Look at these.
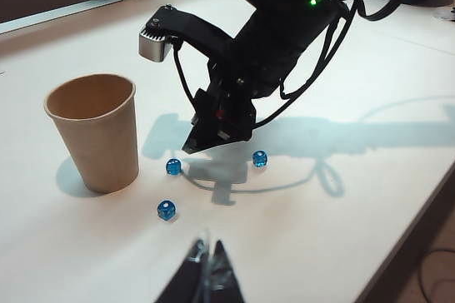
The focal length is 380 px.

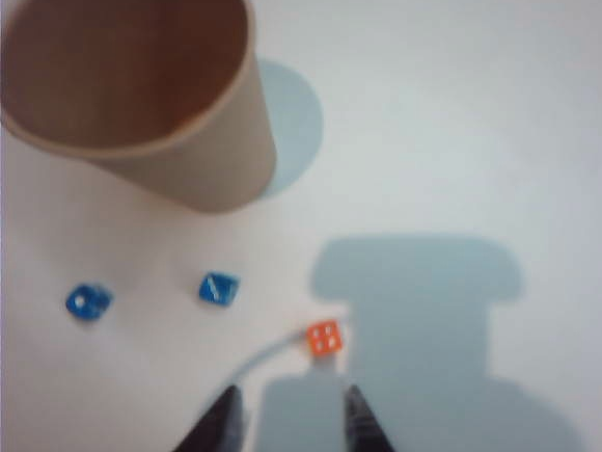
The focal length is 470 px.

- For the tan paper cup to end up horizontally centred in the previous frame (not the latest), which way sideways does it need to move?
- Right
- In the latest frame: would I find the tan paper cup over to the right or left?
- Left
